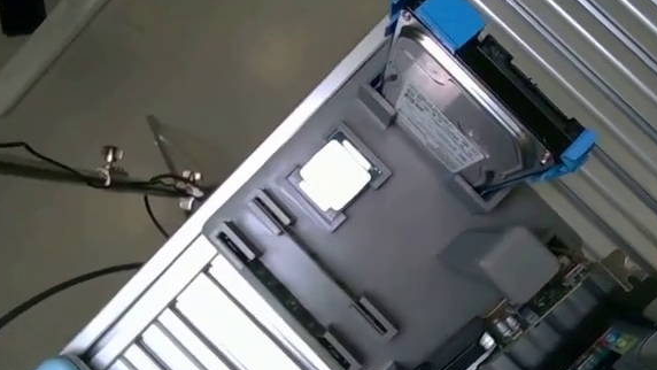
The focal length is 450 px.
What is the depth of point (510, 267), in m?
0.208
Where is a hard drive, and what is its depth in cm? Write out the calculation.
Pixel: (466, 105)
Edge pixels: (394, 32), (542, 172)
Span in pixels = sqrt((542 - 394)**2 + (172 - 32)**2) = 204 px
Actual span ~ 10.1 cm
Depth = focal length * actual span / span in pixels = 450 * 10.1 / 204 = 22.3 cm
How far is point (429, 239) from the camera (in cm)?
34.7
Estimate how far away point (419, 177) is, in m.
0.348
